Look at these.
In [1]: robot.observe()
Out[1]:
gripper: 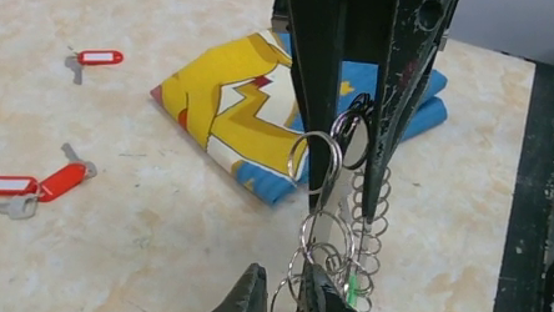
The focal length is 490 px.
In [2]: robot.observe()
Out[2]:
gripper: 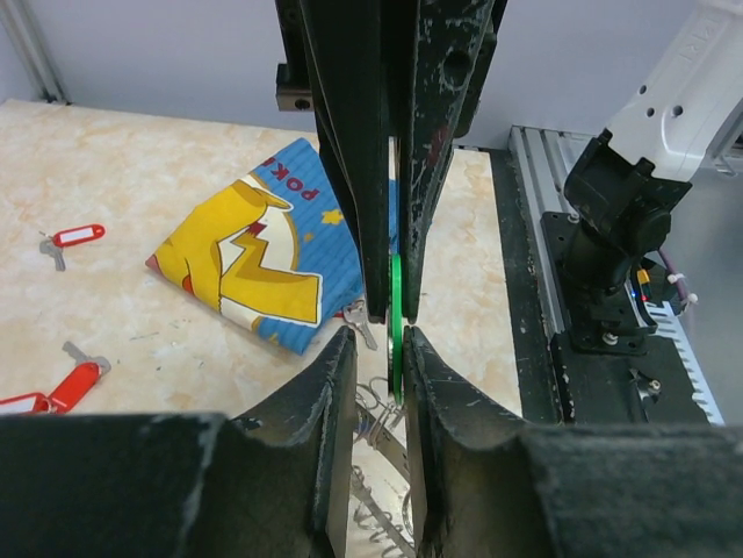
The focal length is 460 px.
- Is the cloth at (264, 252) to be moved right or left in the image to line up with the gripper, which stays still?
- right
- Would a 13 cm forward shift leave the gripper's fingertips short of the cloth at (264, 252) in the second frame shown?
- yes
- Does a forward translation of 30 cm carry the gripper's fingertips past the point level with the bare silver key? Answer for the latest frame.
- yes
